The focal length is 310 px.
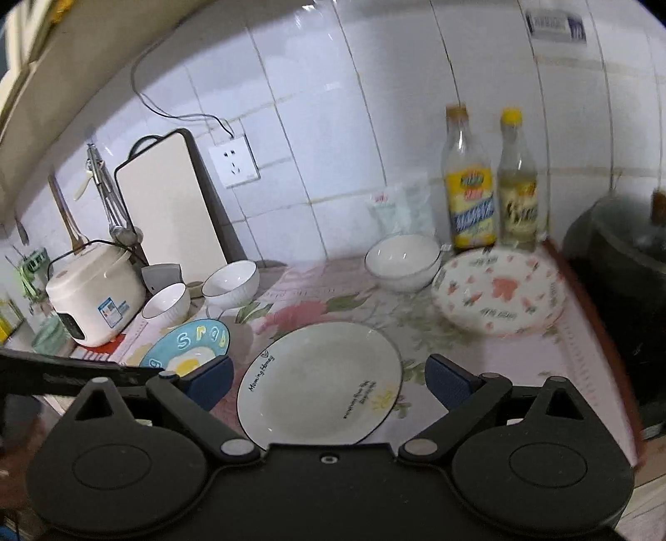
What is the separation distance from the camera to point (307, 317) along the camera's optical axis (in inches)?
19.83

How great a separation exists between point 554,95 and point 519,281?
13.14 inches

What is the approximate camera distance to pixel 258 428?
32.9cm

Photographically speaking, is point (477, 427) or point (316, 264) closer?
point (477, 427)

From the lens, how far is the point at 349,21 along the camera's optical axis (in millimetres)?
358

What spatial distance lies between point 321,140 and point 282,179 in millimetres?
110

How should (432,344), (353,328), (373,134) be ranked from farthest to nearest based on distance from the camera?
(373,134) → (353,328) → (432,344)

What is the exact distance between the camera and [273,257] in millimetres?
678

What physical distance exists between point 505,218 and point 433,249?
0.482ft

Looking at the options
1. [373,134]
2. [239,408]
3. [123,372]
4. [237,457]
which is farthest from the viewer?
[373,134]

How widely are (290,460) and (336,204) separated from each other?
21.62 inches

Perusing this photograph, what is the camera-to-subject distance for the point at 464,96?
0.39m

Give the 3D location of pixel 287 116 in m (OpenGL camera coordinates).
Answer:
(-0.071, 0.296, -0.483)

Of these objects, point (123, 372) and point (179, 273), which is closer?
point (123, 372)

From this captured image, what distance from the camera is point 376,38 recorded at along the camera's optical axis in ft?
1.21

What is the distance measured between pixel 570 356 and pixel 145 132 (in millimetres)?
866

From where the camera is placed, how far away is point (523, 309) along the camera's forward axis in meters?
0.37

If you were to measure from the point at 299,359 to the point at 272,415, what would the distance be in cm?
9.1

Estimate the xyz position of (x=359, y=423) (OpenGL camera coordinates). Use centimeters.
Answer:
(3.4, -15.2, -31.3)

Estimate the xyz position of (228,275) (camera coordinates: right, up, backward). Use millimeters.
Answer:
(-207, 19, -623)

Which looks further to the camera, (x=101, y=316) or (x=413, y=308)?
(x=101, y=316)

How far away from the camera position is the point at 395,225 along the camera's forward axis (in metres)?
0.52

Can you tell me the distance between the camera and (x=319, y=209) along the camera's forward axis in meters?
0.58
